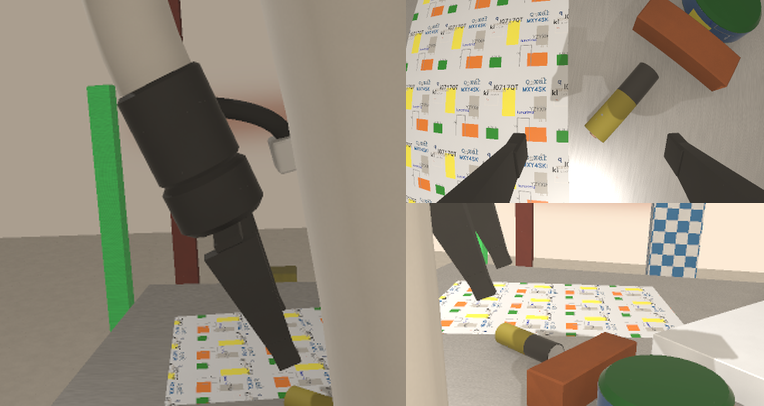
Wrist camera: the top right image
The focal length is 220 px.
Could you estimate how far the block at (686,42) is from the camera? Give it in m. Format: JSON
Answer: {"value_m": 0.160}
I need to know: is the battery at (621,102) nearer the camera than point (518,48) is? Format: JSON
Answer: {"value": true}
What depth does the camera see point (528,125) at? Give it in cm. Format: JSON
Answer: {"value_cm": 19.1}
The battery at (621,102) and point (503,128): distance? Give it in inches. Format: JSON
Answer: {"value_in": 4.2}
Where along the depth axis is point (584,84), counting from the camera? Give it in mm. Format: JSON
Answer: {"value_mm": 192}
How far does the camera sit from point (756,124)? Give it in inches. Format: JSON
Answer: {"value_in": 7.0}
